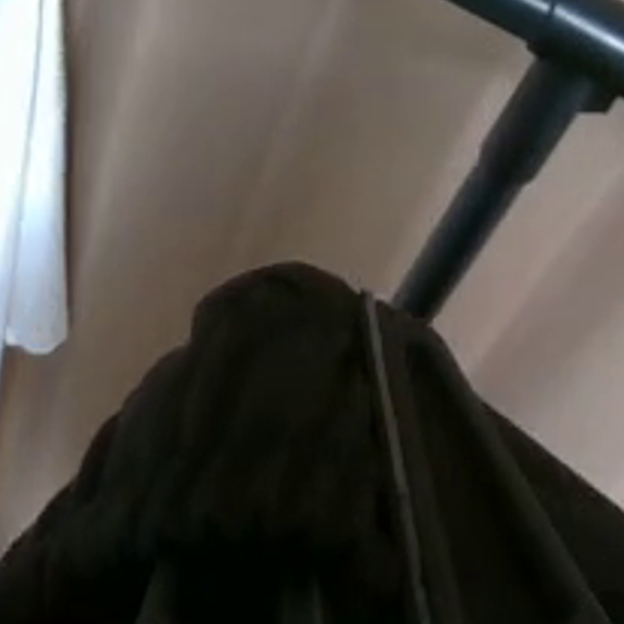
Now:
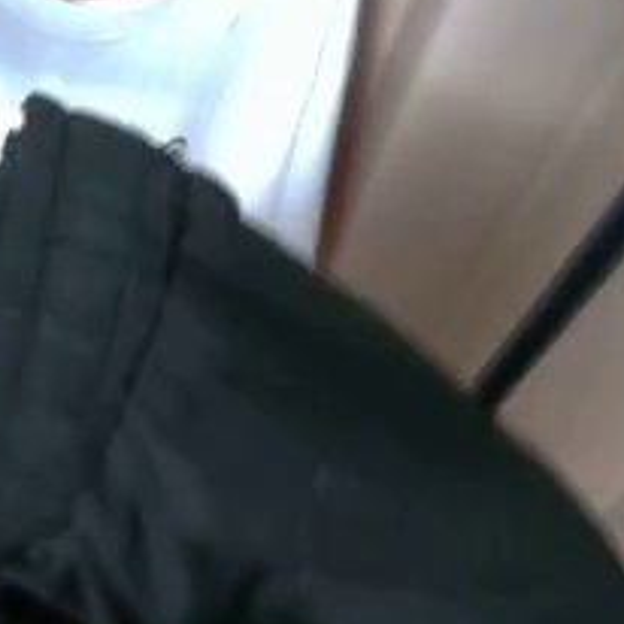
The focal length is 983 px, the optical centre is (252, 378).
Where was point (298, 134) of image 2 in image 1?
[24, 186]
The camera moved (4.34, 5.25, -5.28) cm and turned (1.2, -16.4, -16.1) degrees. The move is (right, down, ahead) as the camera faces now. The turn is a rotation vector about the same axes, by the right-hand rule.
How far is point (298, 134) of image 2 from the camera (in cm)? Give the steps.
In image 1: (24, 186)
Lens distortion: small
Corrected for the turn = (24, 186) rotated by (-1.2, 16.4, 16.1) degrees = (364, 195)
Disparity in x = 364 - 298 = 66 px
Pixels from centre = 364 - 252 = 112 px
Depth = (focal length * move right - pixels from centre * move ahead) / disparity = (983 * 4.34 - 112 * (-5.28)) / 66 = (4266.22 - (-591.36)) / 66 = 4857.58 / 66 = 73.6 cm
